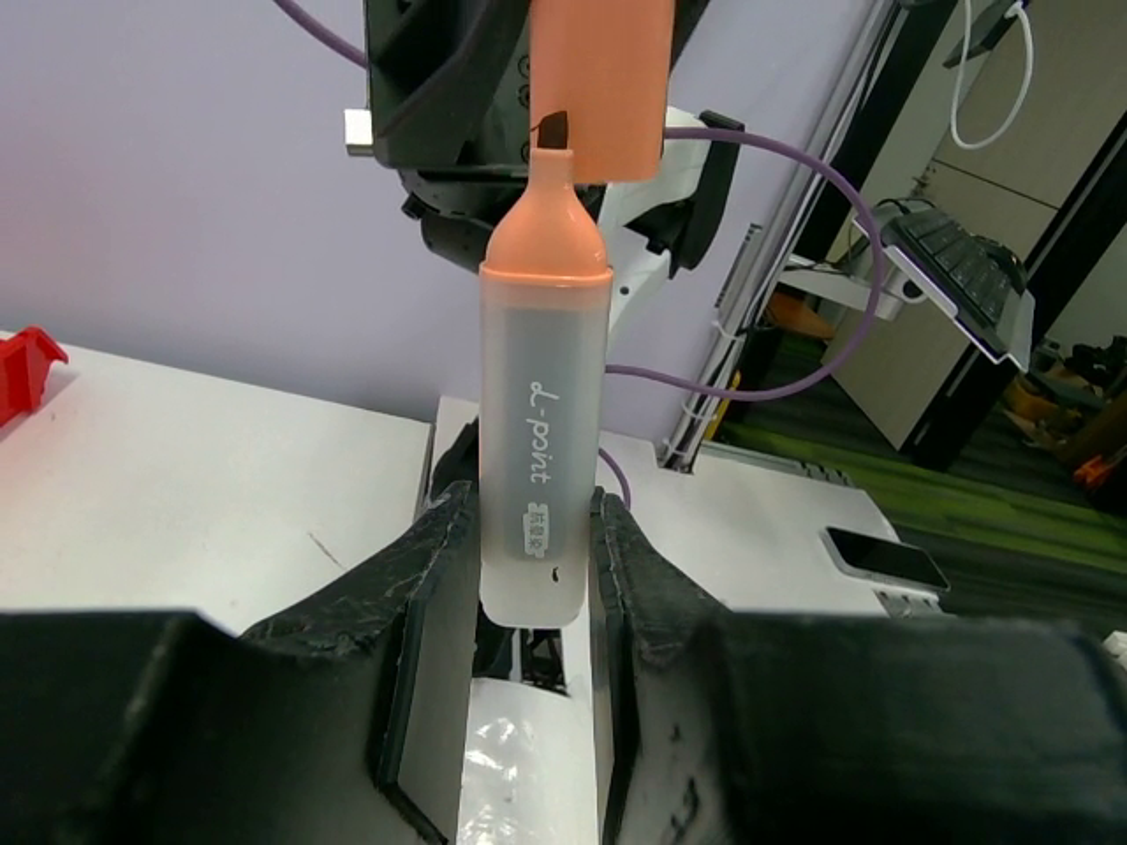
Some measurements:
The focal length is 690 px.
What width must the gripper clear to close on the orange-capped highlighter @ <546, 273>, in centimetres? Roughly is fine. 2 centimeters wide.
Along whichever side is longest, how long is the orange-capped highlighter @ <546, 273>, in centimetres? Roughly is fine. Roughly 10 centimeters.
Where along the depth axis is the orange-capped highlighter @ <546, 273>, counting from the camera, in centimetres? Roughly is fine. Close to 12 centimeters.
